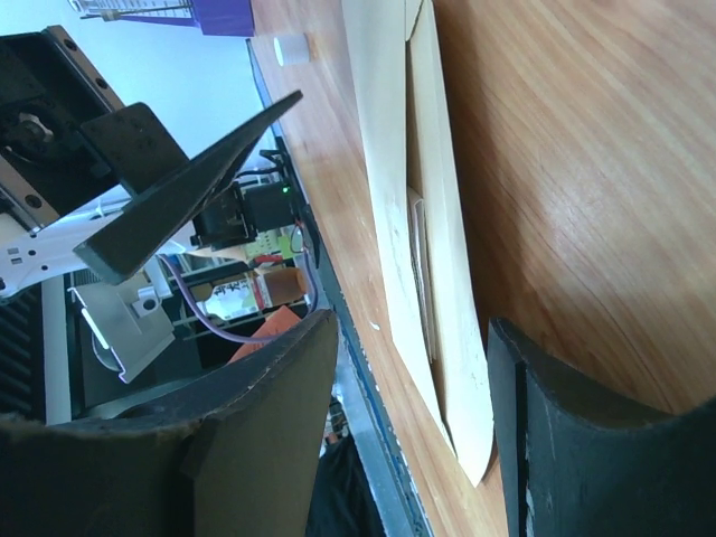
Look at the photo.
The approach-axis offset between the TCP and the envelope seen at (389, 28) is 98 millimeters.
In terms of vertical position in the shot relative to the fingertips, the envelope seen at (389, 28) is further up.
